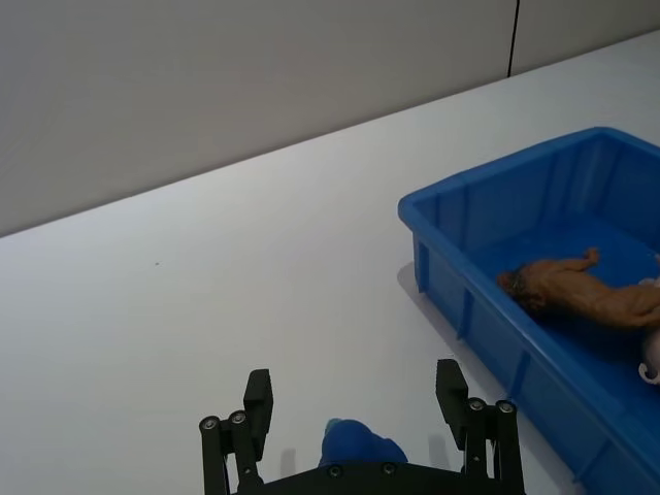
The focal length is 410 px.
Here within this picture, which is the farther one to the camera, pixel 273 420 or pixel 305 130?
pixel 305 130

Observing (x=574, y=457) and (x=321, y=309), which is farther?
(x=321, y=309)

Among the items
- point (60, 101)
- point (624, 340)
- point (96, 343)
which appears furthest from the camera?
point (60, 101)

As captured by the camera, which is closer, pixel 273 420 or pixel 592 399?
pixel 592 399

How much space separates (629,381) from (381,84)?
1.308ft

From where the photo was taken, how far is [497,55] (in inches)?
21.08

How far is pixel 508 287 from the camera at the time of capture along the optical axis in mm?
246

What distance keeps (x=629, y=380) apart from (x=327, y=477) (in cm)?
18.6

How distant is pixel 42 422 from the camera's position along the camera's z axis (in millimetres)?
242

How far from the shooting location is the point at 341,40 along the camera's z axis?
44.5cm

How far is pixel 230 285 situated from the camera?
1.025ft

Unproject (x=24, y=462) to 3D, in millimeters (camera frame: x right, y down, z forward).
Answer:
(-171, 123, 225)

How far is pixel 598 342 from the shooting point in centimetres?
23.1

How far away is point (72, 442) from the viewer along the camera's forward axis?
23.1 cm

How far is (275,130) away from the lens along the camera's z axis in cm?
47.2

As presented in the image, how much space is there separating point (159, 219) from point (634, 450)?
38.1 centimetres

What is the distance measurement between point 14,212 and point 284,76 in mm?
308

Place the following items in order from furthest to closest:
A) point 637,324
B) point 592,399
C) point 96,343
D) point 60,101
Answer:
point 60,101 > point 96,343 > point 637,324 > point 592,399

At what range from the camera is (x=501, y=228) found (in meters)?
0.289

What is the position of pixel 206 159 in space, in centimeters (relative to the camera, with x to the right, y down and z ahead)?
(-14.0, -9.2, 45.7)

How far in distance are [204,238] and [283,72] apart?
205 millimetres

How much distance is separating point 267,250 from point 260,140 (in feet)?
0.603

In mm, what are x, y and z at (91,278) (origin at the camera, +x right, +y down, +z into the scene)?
(-199, 31, 334)
